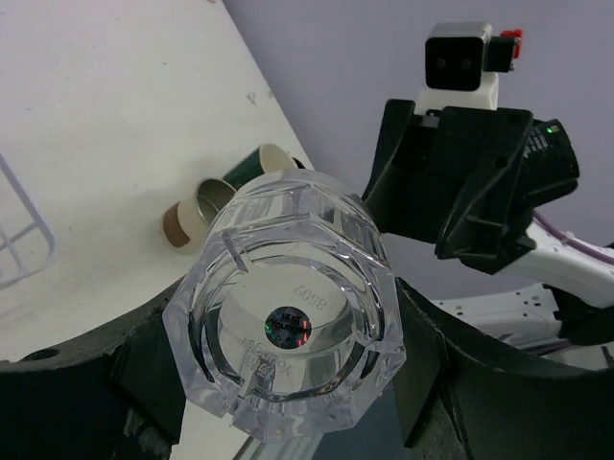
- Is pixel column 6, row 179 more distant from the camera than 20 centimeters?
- yep
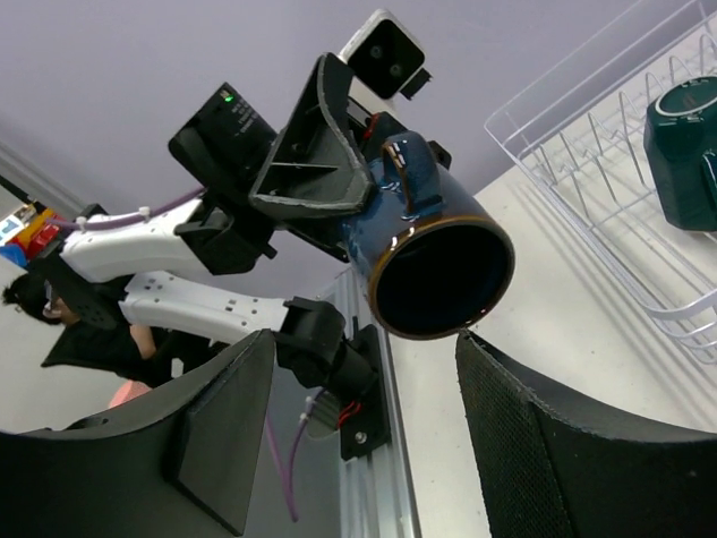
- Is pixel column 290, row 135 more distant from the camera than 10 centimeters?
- yep
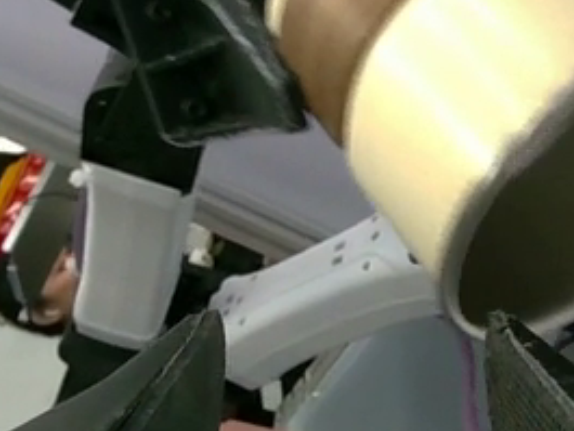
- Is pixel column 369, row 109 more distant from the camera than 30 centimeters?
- nope
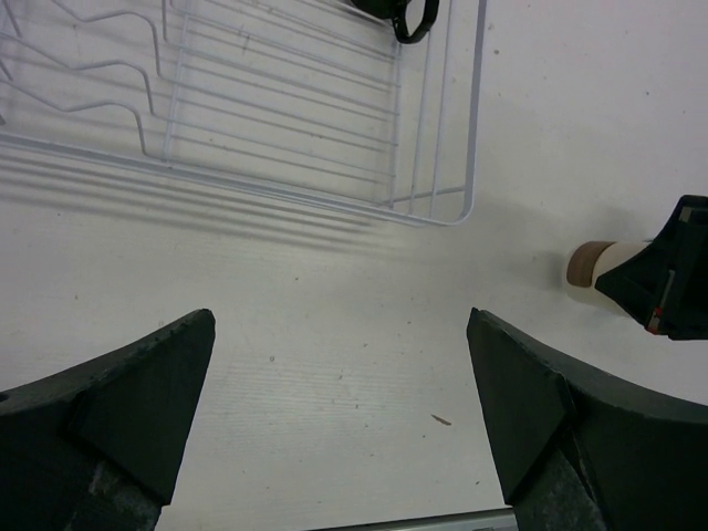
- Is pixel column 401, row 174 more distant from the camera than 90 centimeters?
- nope
